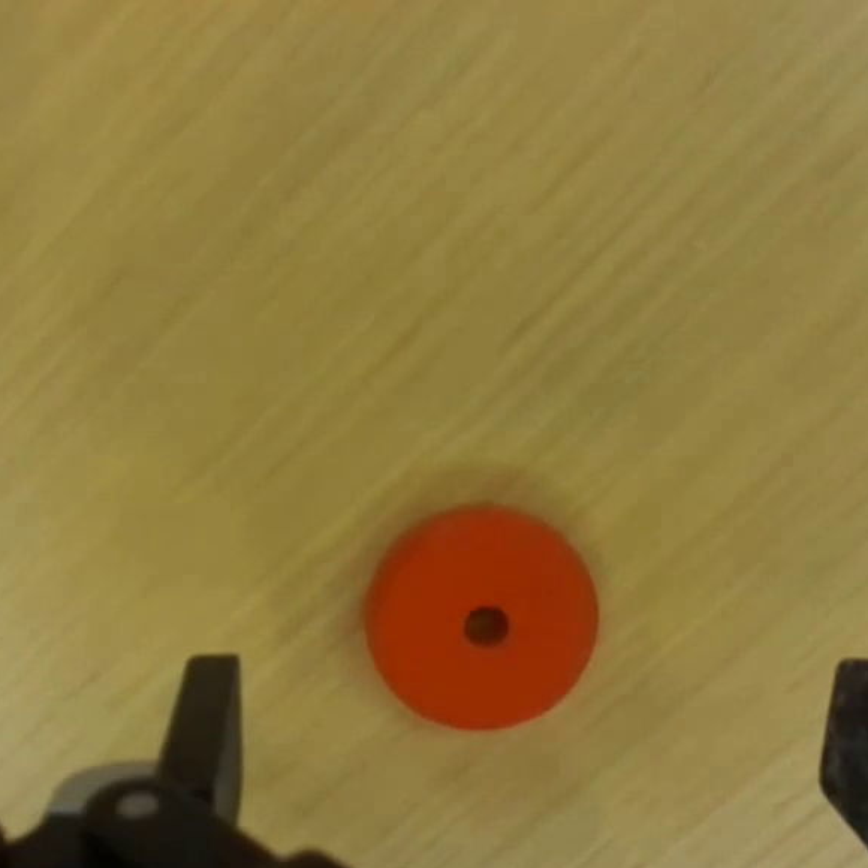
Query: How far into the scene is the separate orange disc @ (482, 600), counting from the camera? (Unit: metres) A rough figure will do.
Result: About 0.17 m
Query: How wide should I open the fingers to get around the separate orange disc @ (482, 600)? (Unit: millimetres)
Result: About 37 mm
